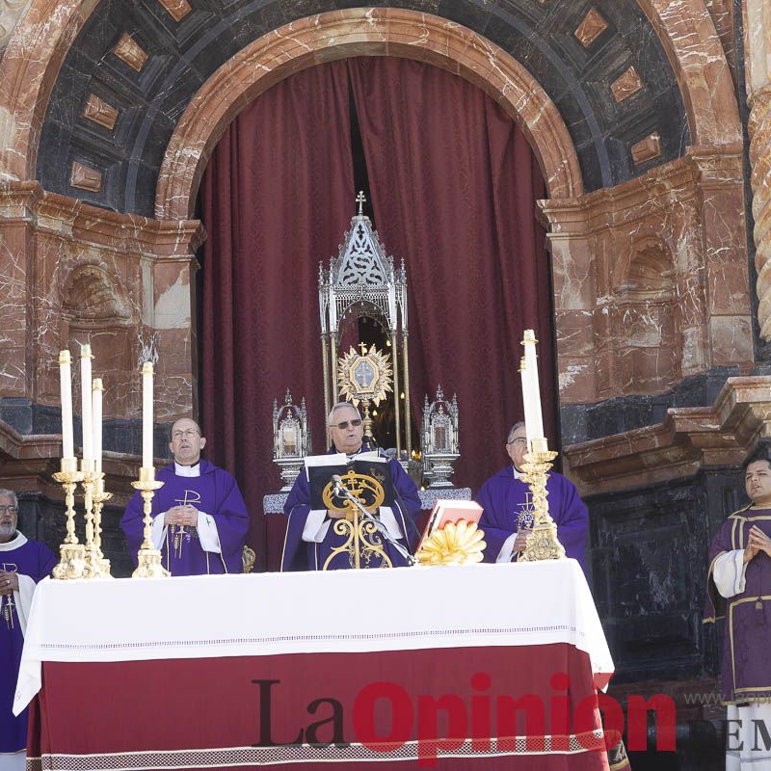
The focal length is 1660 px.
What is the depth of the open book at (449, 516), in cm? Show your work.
Endpoints: (425, 527), (482, 510)
True span: about 24.9 cm
Span in the image = sqrt((482 - 425)^2 + (527 - 510)^2) = 59 px
Distance from the camera = focal length * true span / span in the image = 1660 * 24.9 / 59 = 700.6 cm
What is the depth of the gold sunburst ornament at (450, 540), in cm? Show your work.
Endpoints: (418, 548), (485, 545)
True span: about 27.3 cm
Span in the image = sqrt((485 - 418)^2 + (548 - 545)^2) = 67 px
Distance from the camera = focal length * true span / span in the image = 1660 * 27.3 / 67 = 676.4 cm
